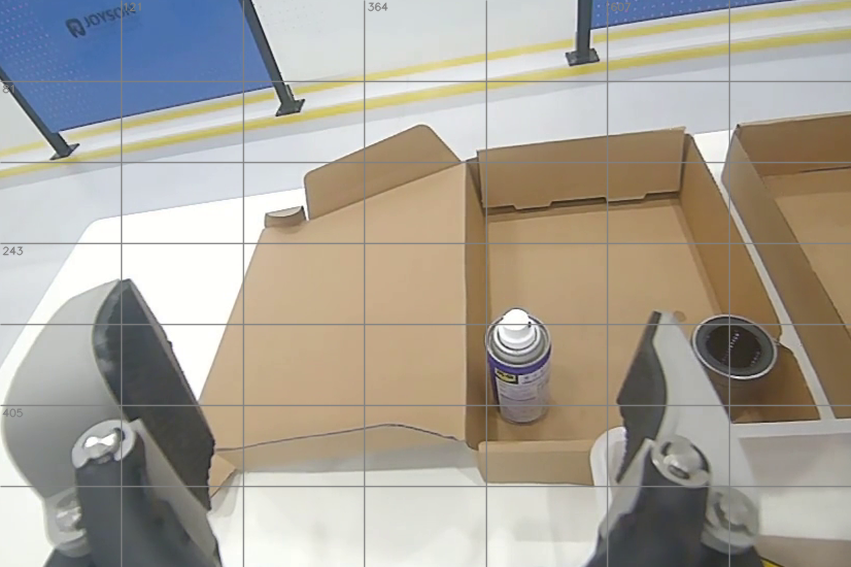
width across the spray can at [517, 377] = 4.2 centimeters.
